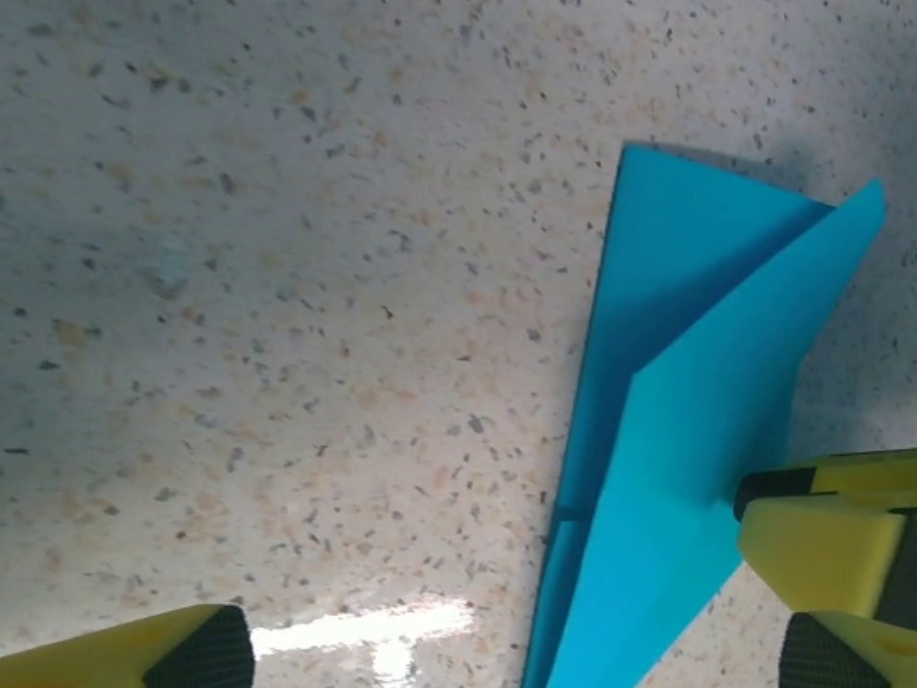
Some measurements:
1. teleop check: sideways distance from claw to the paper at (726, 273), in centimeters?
6.0 cm right, approximately.
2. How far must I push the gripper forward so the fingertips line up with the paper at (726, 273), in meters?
Something like 0.120 m.
